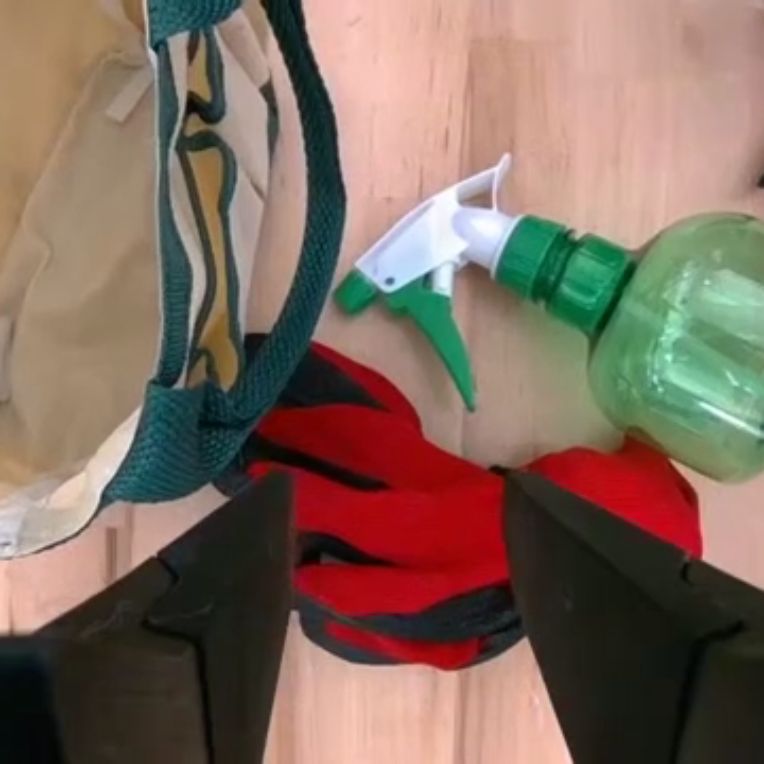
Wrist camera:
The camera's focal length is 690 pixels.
Question: Is the gloves at [400, 531] within 4 centimeters of the gripper's line of approach? Format: JSON
Answer: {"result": false}

Question: Quick one: depth of the gloves at [400, 531]? Use cm. Format: JSON
Answer: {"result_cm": 23.0}

